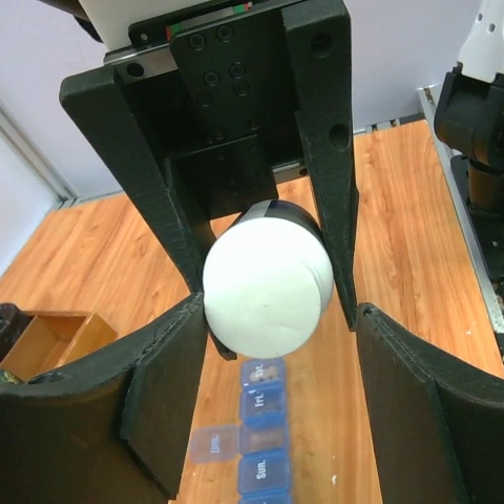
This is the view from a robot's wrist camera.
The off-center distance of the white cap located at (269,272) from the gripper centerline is 0.004 m left.
